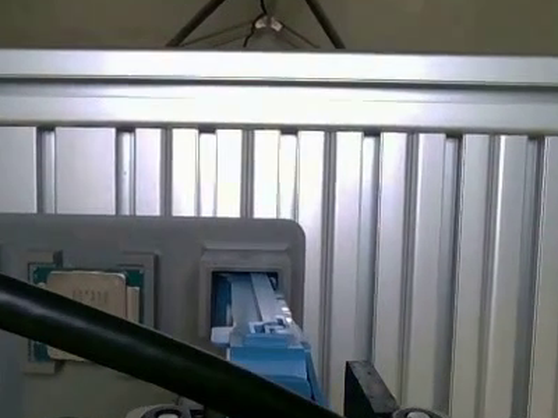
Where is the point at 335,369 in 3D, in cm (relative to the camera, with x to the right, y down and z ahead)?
(2.8, 8.1, 27.4)

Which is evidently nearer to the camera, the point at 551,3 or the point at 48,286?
the point at 48,286

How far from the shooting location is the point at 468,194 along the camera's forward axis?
0.278 metres

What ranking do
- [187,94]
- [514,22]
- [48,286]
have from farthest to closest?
1. [514,22]
2. [187,94]
3. [48,286]

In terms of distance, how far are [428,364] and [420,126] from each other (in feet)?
0.390

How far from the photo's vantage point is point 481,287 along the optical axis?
0.917ft

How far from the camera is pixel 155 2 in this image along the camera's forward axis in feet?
3.626

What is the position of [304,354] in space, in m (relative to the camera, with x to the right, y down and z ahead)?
(0.005, 0.030, 0.112)

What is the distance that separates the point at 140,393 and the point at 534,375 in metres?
0.199

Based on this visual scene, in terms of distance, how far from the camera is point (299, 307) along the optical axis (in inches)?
10.58

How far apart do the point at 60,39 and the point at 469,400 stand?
3.503 ft

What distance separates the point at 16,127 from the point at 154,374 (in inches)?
9.07

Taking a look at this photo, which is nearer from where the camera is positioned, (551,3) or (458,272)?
(458,272)

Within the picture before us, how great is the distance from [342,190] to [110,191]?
114 millimetres

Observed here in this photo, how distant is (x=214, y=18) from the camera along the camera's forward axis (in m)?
1.024

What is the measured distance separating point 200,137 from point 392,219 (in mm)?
103

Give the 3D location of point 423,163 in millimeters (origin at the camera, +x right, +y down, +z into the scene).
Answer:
(70, -22, 277)

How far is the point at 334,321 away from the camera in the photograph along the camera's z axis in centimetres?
27.4

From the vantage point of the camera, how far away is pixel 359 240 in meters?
0.274

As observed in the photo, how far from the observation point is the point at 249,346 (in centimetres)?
11.3

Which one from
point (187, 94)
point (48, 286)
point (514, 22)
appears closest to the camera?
point (48, 286)

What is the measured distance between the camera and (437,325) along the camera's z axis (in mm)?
278
